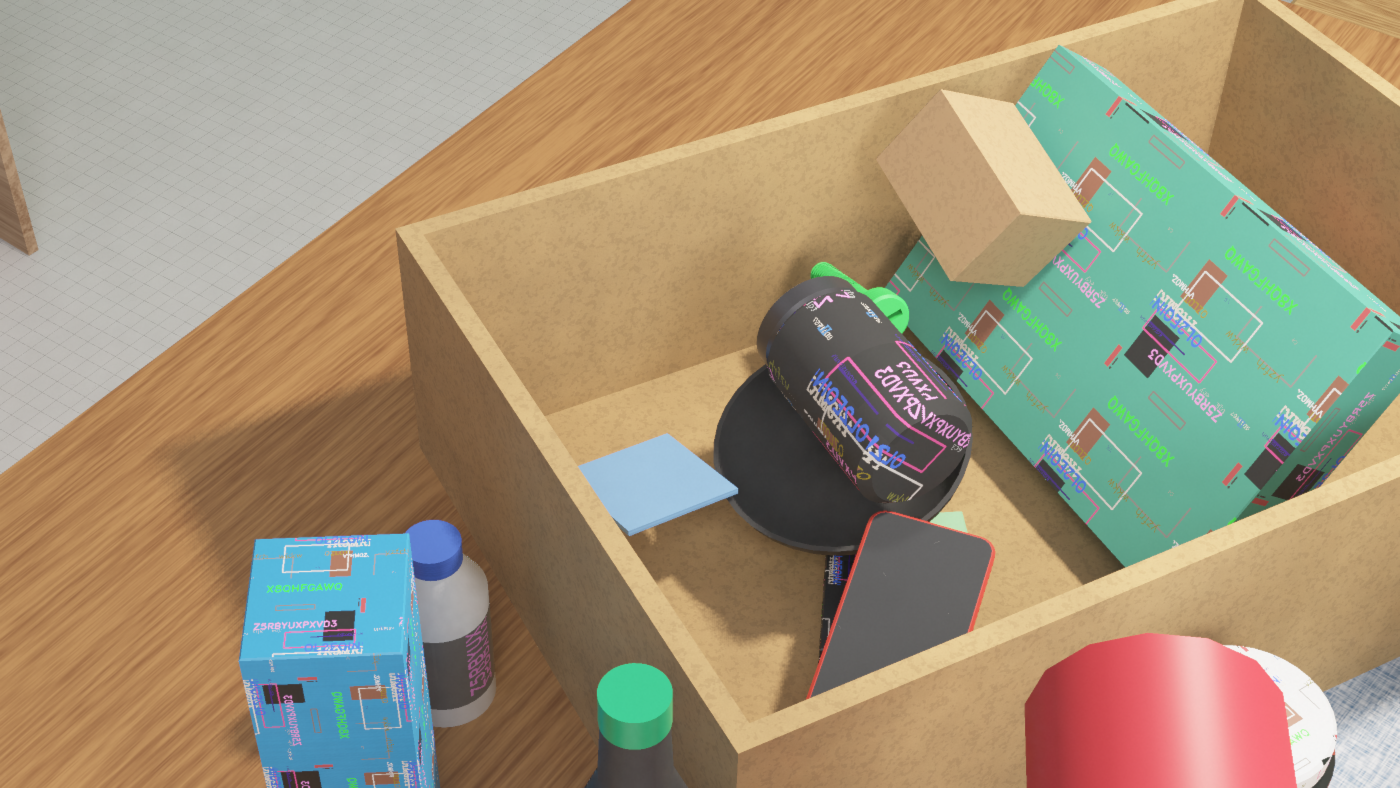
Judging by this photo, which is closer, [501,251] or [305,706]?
[305,706]

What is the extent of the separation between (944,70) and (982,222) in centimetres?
13.9

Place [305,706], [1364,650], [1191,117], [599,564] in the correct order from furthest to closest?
1. [1191,117]
2. [1364,650]
3. [599,564]
4. [305,706]

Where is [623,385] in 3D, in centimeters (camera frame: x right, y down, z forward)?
(-4.8, -0.5, 123.8)

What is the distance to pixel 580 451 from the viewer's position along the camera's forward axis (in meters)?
1.199

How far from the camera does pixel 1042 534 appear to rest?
3.788 ft

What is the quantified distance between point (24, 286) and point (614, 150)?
1090mm

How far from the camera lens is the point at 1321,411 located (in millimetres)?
1029

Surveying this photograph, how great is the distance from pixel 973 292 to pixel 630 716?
0.520 m

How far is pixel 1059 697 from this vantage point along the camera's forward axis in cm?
64.6

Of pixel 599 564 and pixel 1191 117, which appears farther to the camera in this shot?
pixel 1191 117

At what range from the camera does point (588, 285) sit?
1169 mm

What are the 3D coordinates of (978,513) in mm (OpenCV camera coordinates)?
(166, 71, 1166)

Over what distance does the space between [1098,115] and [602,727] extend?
562 mm

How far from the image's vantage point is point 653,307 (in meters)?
1.207

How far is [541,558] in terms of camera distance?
1023mm

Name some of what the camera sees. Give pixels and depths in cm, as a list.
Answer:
- jar (863, 390): 103.6 cm

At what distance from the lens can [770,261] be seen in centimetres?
123.1
